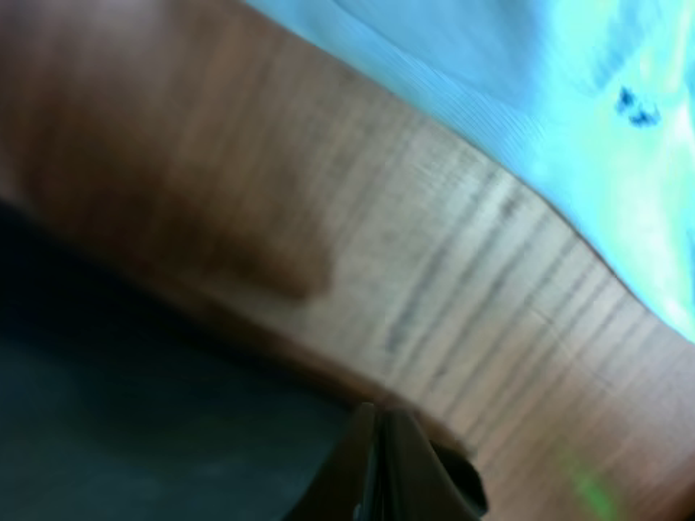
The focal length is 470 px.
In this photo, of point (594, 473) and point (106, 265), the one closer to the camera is point (106, 265).
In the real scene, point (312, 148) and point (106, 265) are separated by 1.9 in, point to point.
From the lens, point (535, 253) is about 4.6 in away.
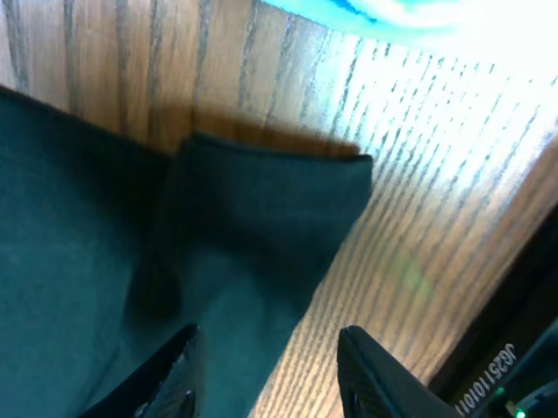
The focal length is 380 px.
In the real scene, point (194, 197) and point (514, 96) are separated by 4.1 in, point to point.
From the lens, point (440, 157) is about 4.9 in away.
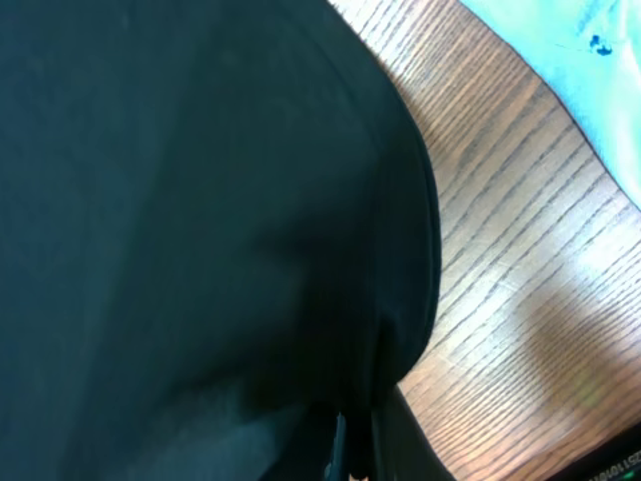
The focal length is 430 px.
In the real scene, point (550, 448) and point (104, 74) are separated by 13.3 in, point to point.
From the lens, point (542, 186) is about 8.5 in away.
